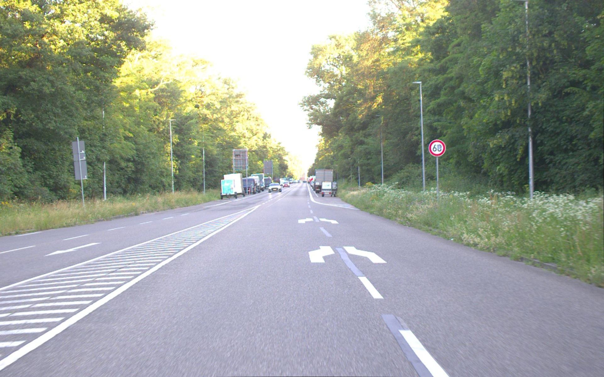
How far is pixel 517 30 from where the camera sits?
42219 mm

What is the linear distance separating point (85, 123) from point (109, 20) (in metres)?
5.90

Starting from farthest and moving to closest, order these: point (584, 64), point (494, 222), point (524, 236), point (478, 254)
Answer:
1. point (584, 64)
2. point (494, 222)
3. point (478, 254)
4. point (524, 236)

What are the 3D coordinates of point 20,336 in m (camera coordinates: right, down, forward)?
(-2.85, 1.54, 10.99)

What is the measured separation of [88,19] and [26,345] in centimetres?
5077

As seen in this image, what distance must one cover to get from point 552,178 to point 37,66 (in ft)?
102

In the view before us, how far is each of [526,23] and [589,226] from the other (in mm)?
24467

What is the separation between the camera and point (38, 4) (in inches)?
2382

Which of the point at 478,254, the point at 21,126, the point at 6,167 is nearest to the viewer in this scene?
the point at 478,254

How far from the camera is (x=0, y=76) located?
199 ft

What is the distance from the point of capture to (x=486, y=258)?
2276cm

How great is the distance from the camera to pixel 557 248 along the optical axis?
19.6m

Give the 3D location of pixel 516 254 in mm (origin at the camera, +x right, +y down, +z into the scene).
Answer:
(4419, 1411, 22043)

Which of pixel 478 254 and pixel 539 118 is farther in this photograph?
pixel 539 118

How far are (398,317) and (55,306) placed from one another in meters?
4.41

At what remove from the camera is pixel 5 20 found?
5889 cm

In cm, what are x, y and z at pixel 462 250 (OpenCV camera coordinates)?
(381, 154, 2522)

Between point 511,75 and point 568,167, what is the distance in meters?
4.12

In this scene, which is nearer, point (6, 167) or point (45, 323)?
point (45, 323)

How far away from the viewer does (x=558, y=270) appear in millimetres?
18750

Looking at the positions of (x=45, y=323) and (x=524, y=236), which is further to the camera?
(x=524, y=236)

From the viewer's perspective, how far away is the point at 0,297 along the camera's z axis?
608 inches

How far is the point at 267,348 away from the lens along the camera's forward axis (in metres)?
10.2
